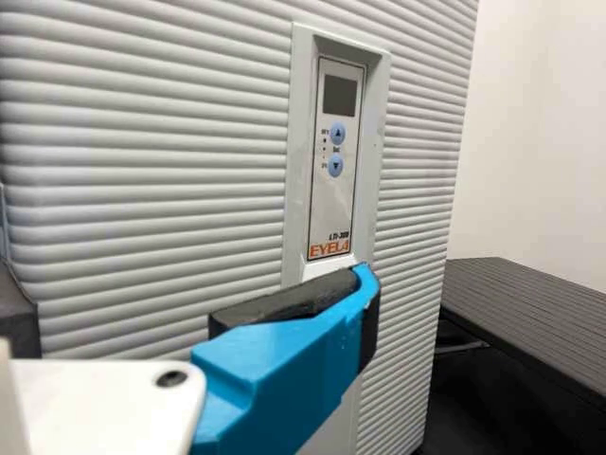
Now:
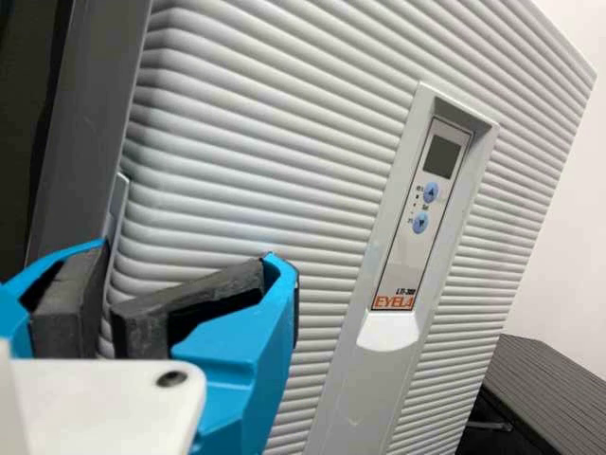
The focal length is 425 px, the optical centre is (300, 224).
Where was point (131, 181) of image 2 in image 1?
[5, 185]
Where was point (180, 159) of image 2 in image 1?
[50, 150]
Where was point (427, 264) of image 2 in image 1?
[354, 205]
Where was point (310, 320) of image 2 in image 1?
[245, 284]
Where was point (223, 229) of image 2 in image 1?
[121, 213]
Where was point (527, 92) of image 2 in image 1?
[411, 14]
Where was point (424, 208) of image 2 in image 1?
[335, 150]
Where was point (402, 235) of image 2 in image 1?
[320, 181]
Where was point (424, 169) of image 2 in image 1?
[324, 111]
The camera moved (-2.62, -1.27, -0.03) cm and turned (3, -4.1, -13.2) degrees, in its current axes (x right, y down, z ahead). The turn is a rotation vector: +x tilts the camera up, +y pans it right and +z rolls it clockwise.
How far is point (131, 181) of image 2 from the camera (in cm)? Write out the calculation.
Same point in image 1: (5, 185)
Lens distortion: small
Without the rotation = (5, 185) rotated by (-3, 4.1, 13.2) degrees = (63, 149)
Disparity in x = 63 - 131 = -68 px
Pixels from centre = 63 - 300 = -237 px
Depth = (focal length * move right - pixels from centre * move ahead) / disparity = (425 * (-2.62) - (-237) * (-0.03)) / (-68) = (-1113.5 - 7.11) / (-68) = -1120.61 / (-68) = 16.5 cm
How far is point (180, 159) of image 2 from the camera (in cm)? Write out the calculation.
Same point in image 1: (50, 150)
Lens distortion: small
Without the rotation = (50, 150) rotated by (-3, 4.1, 13.2) degrees = (111, 126)
Disparity in x = 111 - 180 = -69 px
Pixels from centre = 111 - 300 = -189 px
Depth = (focal length * move right - pixels from centre * move ahead) / disparity = (425 * (-2.62) - (-189) * (-0.03)) / (-69) = (-1113.5 - 5.67) / (-69) = -1119.17 / (-69) = 16.2 cm
